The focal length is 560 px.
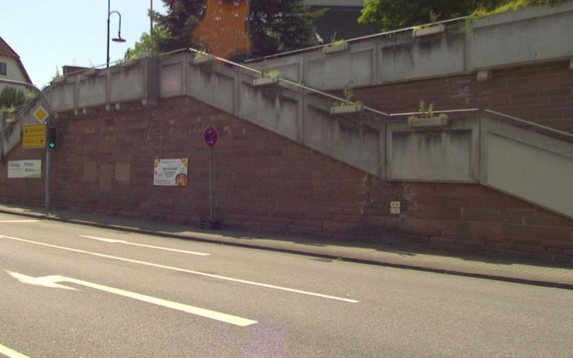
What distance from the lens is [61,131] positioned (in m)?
22.1

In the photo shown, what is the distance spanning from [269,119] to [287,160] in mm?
1188

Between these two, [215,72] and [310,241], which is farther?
[215,72]

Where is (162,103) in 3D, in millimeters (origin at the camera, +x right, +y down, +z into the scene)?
(-4087, -2432, 18163)

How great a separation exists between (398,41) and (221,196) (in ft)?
20.9

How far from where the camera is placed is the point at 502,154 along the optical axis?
38.4 feet

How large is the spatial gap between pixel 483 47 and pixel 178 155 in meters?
8.99

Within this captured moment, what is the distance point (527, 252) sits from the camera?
1157 cm

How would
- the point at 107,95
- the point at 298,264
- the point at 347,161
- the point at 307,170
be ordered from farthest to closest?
1. the point at 107,95
2. the point at 307,170
3. the point at 347,161
4. the point at 298,264

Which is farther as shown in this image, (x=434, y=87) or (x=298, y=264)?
(x=434, y=87)

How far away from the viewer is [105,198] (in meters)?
20.1

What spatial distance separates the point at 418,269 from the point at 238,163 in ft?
22.5

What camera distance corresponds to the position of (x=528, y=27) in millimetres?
13775

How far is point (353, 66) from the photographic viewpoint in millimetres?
16761

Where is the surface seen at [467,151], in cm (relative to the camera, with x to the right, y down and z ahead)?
(352, -55, 1210)

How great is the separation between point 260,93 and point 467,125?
551cm

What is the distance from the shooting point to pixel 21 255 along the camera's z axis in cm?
1004

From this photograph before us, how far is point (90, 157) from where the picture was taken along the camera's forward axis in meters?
20.9

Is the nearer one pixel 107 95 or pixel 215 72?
pixel 215 72

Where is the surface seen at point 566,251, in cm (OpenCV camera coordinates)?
(489, 125, 1123)

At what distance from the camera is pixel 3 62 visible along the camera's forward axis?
49873mm

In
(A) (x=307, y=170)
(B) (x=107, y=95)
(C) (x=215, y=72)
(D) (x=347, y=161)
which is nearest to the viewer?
(D) (x=347, y=161)

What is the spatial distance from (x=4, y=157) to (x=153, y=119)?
11613 mm
